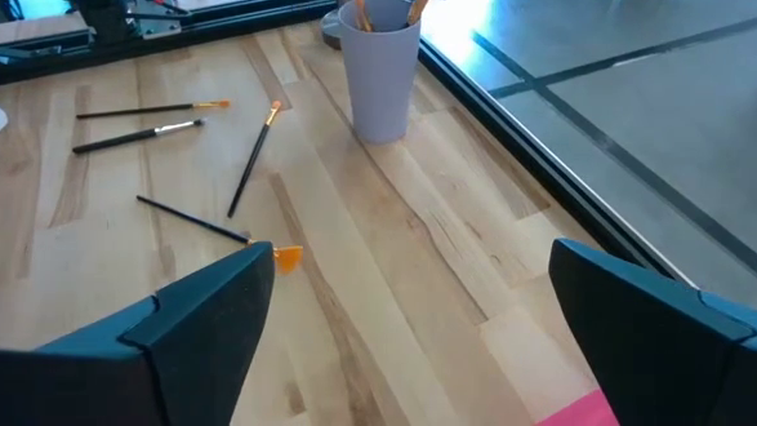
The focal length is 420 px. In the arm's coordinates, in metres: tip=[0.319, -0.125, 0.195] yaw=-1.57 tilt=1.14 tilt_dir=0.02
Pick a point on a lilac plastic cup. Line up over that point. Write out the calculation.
Lilac plastic cup: pixel (381, 50)
Going straight down, the gripper lands: below the image
Gap right in the image ≈ -0.016 m
Gap up in the image ≈ 0.277 m
Image right, in the arm's axes = (cos(yaw), sin(yaw)) = (cos(-1.57), sin(-1.57)) = (0.001, -1.000)
Image up, in the arm's axes = (-sin(yaw), cos(yaw)) = (1.000, 0.001)
Move = gap right × image right + gap up × image up = -0.016 × (0.001, -1.000) + 0.277 × (1.000, 0.001) = (0.277, 0.016) m
New position = tip + move = (0.319, -0.125) + (0.277, 0.016) = (0.596, -0.109) m
Length of the move = √(0.277² + 0.016²) = 0.277 m
Lined up before the move (within 0.02 m)? 0.277 ≥ 0.02, so no
